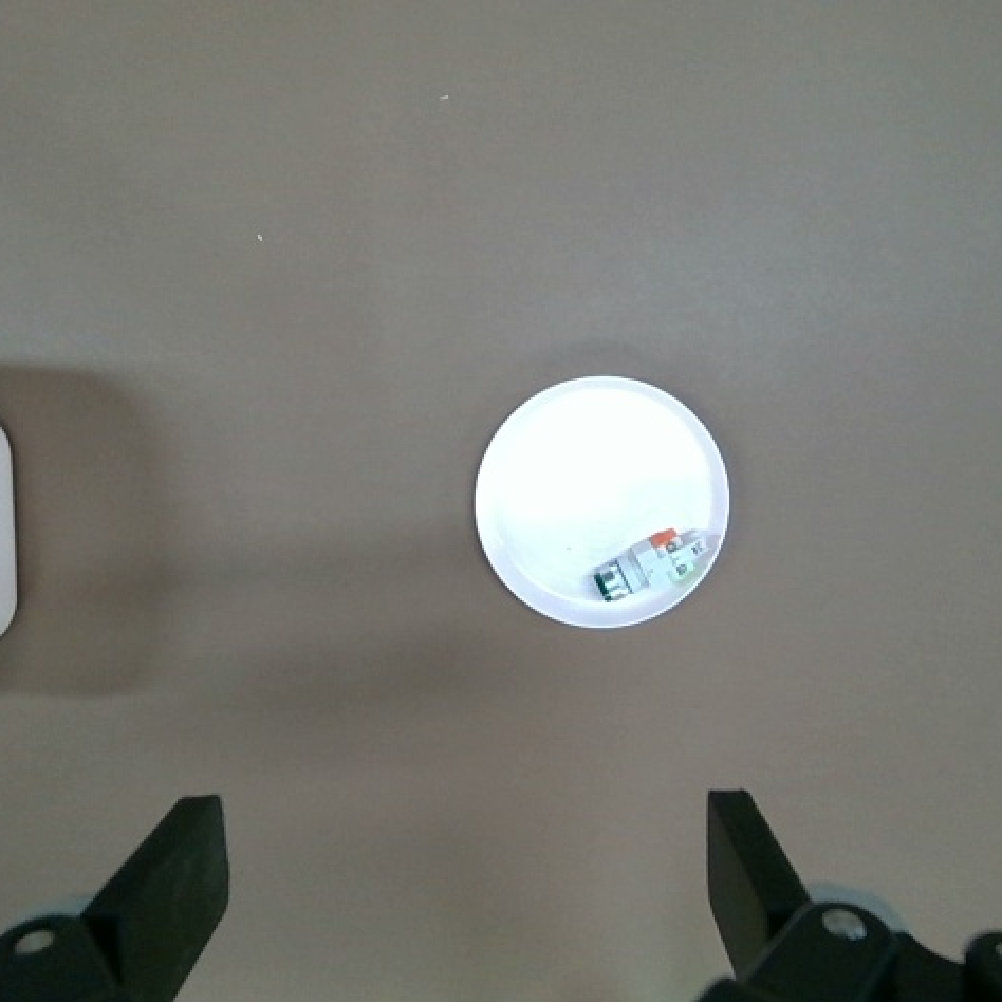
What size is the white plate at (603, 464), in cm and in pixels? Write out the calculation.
Actual size ≈ 18.5 cm
Edge pixels: (476, 502), (728, 502)
Size in pixels = 728 − 476 = 252 px
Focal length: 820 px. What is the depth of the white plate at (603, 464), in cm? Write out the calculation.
Distance = focal length × actual size ÷ size in pixels = 820 × 18.5 ÷ 252 = 60.2 cm
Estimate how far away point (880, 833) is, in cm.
63.9
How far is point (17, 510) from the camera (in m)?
0.634
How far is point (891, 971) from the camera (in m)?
0.097
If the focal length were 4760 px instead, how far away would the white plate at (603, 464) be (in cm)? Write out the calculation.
Distance = focal length × actual size ÷ size in pixels = 4760 × 18.5 ÷ 252 = 349.4 cm
